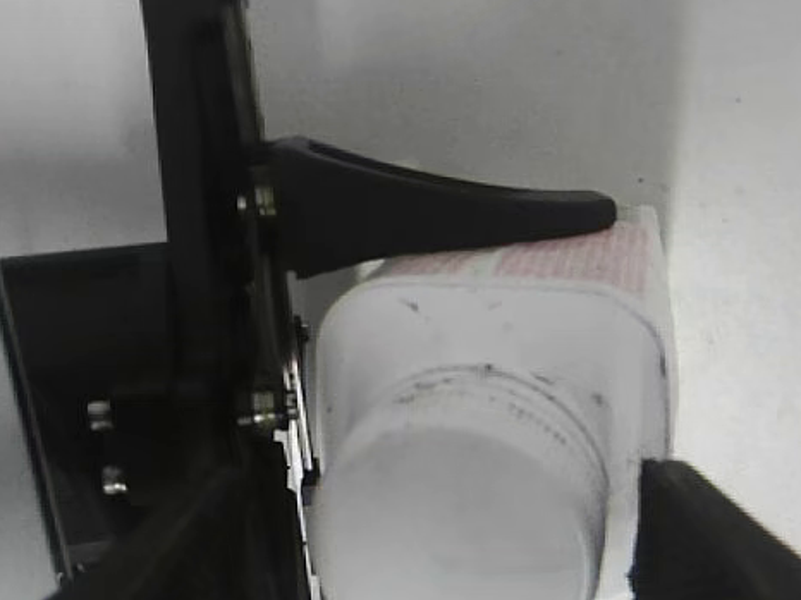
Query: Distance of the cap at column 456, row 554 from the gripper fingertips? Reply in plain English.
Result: It's 14 millimeters.
